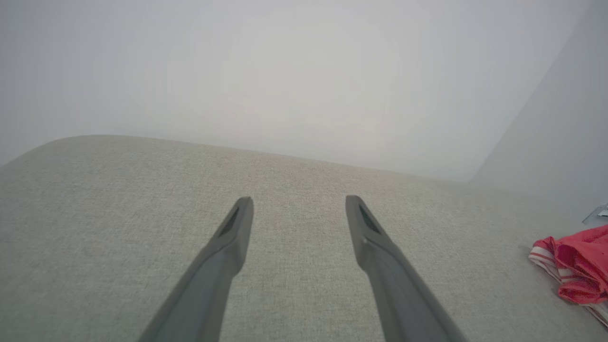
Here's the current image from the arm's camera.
Any idea how far the surface at (452, 186) is from the surface at (559, 90) (inches)? Answer in a sentence.
The estimated distance from the surface at (559, 90) to the surface at (452, 186) is 21.2 in.
Guess how far the surface at (447, 75) is from the lens. Give it in inches. Tell me briefly.
The surface at (447, 75) sits 21.2 in from the camera.
Camera-to-surface at (208, 94) range (inches)? Answer in a sentence.
Looking through the camera, the surface at (208, 94) is about 18.9 in away.
Quick one: depth of the surface at (517, 65) (inches)? Answer in a sentence.
Measured from the camera, the surface at (517, 65) is 21.6 in away.
Could you figure out which of the surface at (452, 186) and the surface at (107, 287) is farther away? Answer in a sentence.
Between the surface at (452, 186) and the surface at (107, 287), the greater distance from the camera belongs to the surface at (452, 186).
Distance of the surface at (347, 159) from camera < 50 in? (yes/no)
Yes.
Give me the direct distance from the surface at (208, 94) to the surface at (347, 159). Give it in inches. Answer in a sentence.
The 3D distance between the surface at (208, 94) and the surface at (347, 159) comes to 14.4 in.
